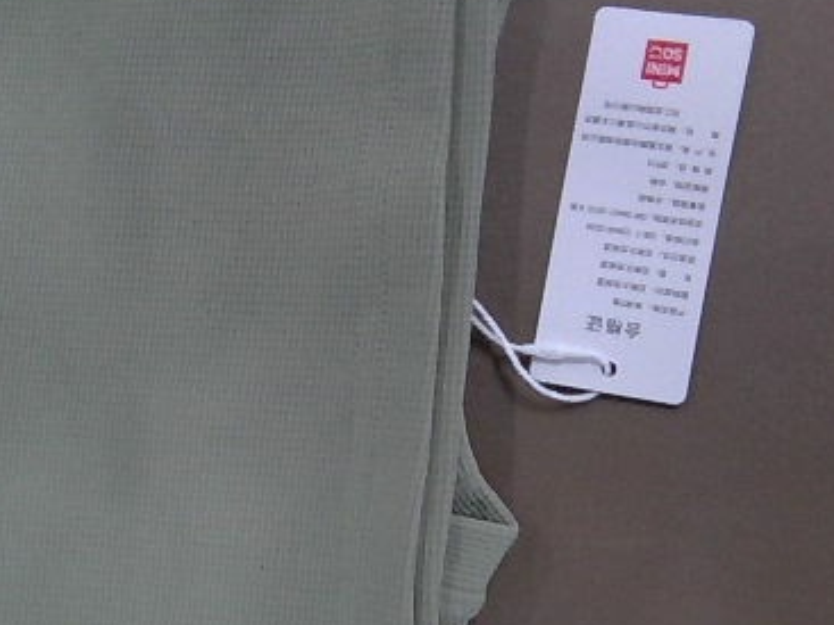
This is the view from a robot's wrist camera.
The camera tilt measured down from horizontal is 83°.
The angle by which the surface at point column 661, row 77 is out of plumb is 89°.
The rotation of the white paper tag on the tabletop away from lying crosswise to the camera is 80°.
